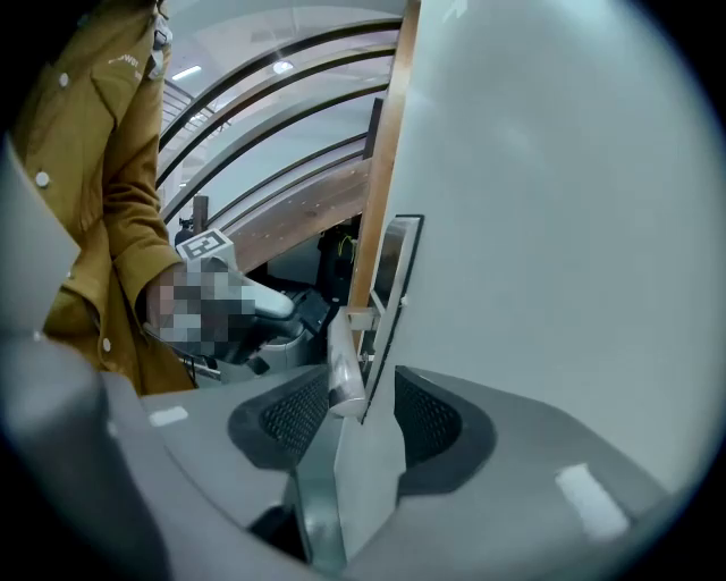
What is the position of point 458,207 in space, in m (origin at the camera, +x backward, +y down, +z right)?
(-0.098, -0.053, 0.062)

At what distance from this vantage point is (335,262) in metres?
1.210

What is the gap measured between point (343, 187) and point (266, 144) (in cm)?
165.9

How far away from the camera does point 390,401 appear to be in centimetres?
17.2

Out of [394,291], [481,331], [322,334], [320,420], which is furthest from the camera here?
[322,334]

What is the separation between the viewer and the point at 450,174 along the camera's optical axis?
10.4cm

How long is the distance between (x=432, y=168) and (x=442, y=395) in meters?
0.170

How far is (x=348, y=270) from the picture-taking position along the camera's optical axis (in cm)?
123.3

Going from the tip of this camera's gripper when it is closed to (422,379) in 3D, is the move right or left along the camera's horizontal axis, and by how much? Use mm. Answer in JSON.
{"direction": "right", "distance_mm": 40}

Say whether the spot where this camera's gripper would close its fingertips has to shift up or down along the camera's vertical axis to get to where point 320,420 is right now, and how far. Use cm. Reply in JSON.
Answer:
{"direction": "down", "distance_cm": 3.6}

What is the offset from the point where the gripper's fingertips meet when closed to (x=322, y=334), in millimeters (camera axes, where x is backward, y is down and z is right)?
(-739, 185, -202)

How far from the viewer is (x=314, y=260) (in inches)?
52.75

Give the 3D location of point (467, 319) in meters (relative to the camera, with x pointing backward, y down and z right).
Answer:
(-0.085, 0.018, 0.058)

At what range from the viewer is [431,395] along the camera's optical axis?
7.1 centimetres

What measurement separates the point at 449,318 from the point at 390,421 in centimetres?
14.4

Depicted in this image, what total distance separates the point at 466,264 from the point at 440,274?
0.026 metres

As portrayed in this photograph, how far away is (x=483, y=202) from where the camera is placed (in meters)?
0.077

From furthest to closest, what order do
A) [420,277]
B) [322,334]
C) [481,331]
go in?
[322,334], [420,277], [481,331]

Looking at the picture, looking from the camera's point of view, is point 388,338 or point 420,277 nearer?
point 420,277

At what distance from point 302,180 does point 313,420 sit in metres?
2.037

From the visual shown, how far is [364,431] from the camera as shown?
0.246 meters

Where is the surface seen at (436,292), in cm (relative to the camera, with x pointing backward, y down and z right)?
(-11.9, 0.3, 5.3)

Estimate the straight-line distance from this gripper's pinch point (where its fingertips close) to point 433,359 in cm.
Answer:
5.7

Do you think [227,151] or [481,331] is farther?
[227,151]

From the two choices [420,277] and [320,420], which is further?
[420,277]

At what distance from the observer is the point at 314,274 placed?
1.375 metres

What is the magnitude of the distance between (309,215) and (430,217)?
65.8cm
